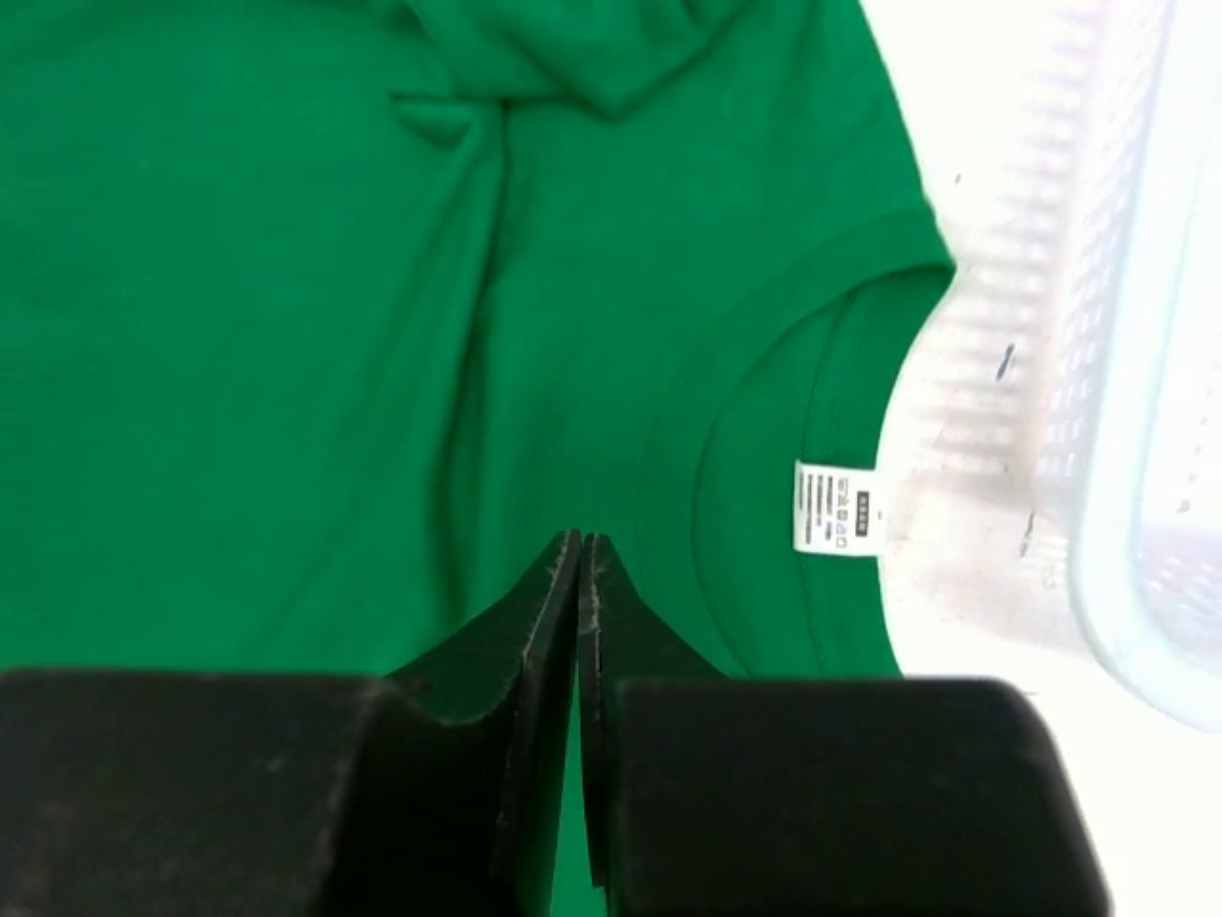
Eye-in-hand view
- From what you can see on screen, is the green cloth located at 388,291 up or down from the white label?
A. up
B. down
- A.
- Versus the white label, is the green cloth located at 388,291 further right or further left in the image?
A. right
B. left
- B.
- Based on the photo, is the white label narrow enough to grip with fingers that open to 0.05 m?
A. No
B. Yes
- B.
